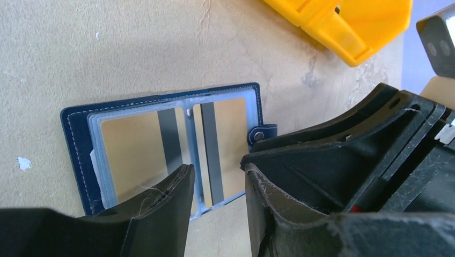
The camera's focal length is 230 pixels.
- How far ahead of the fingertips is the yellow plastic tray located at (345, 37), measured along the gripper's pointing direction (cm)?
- 15.3 centimetres
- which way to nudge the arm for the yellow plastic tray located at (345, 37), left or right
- right
